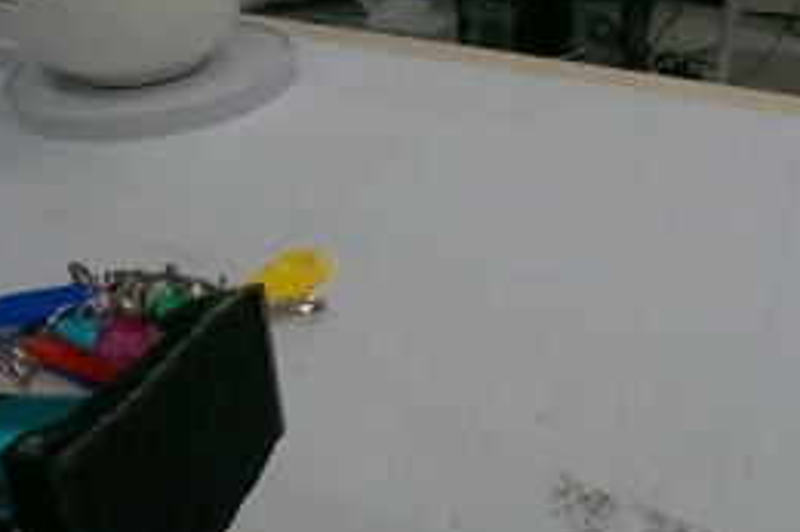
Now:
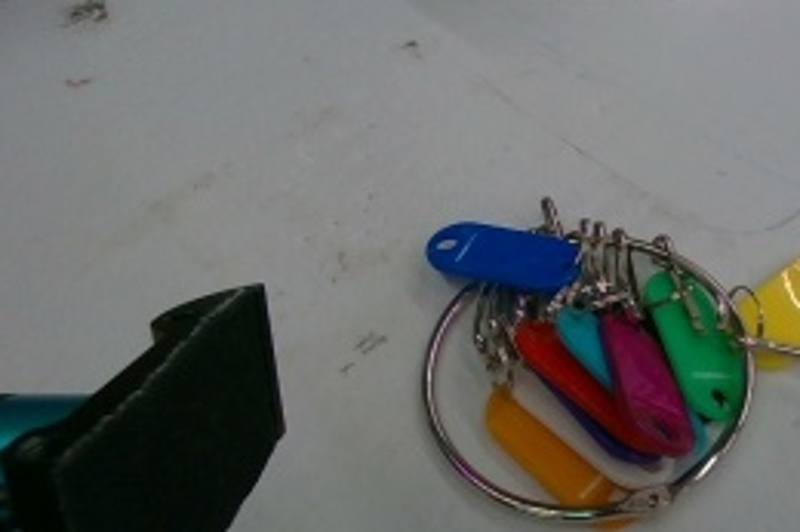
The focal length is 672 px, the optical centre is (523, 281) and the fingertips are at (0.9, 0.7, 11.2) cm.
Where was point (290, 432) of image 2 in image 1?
out of view
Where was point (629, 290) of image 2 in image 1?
[136, 303]
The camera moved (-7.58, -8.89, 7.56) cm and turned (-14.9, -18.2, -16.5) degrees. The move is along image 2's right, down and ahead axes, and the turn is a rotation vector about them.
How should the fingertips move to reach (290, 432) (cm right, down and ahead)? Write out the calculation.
In image 1: out of view, so can't triangulate
Estimated depth: about 17.5 cm
Right of the camera = (x - centre x) * depth / focal length = (290 - 523) * 17.5 / 672 = -6.1 cm
Down from the camera = (y - centre y) * depth / focal length = (432 - 281) * 17.5 / 672 = 3.9 cm
Offset = (right, down, depth) - fingertips = (-6.1, 3.9, 17.5) - (0.9, 0.7, 11.2) = (-7.0, 3.2, 6.3) cm
Between the fingers? no
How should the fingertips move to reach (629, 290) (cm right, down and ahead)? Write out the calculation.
In image 1: (136, 303)
Lens distortion: small
Corrected for the turn = (136, 303) rotated by (14.9, 18.2, 16.5) degrees = (405, 59)
Shift in y = 59 - 290 = -231 px
Pixels from centre = 59 - 281 = -222 px
Depth = (focal length * move down - pixels from centre * move ahead) / shift = (672 * (-8.89) - (-222) * 7.56) / (-231) = (-5974.08 - (-1678.32)) / (-231) = -4295.76 / (-231) = 18.6 cm
Right of the camera = (x - centre x) * depth / focal length = (629 - 523) * 18.6 / 672 = 2.9 cm
Down from the camera = (y - centre y) * depth / focal length = (290 - 281) * 18.6 / 672 = 0.2 cm
Offset = (right, down, depth) - fingertips = (2.9, 0.2, 18.6) - (0.9, 0.7, 11.2) = (2.0, -0.5, 7.4) cm
Between the fingers? no
